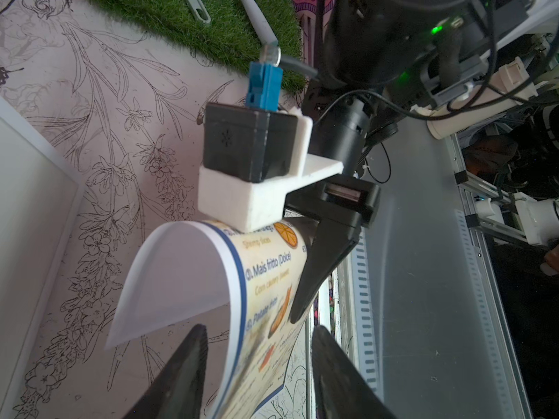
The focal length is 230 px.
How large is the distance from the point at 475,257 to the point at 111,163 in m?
0.783

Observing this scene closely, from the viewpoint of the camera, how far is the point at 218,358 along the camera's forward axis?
256 millimetres

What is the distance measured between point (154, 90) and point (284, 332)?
313mm

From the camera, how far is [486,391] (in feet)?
1.628

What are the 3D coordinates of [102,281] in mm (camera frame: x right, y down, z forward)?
(-175, 67, 220)

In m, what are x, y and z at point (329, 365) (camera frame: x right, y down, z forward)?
(0.016, 0.046, 0.077)

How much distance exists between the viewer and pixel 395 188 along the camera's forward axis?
0.520 meters

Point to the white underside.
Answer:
(170, 276)

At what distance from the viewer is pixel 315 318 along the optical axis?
1.095 ft

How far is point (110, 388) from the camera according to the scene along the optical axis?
205 millimetres

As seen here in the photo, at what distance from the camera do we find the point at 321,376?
0.087 meters

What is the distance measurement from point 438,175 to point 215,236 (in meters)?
0.705

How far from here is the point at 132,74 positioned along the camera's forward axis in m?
0.288

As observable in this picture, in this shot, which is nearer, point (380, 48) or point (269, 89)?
point (269, 89)

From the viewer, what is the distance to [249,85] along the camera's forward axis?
3.64 inches

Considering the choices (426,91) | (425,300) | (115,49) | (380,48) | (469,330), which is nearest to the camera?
(380,48)

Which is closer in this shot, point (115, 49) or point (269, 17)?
point (115, 49)

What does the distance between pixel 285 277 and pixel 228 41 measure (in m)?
0.357
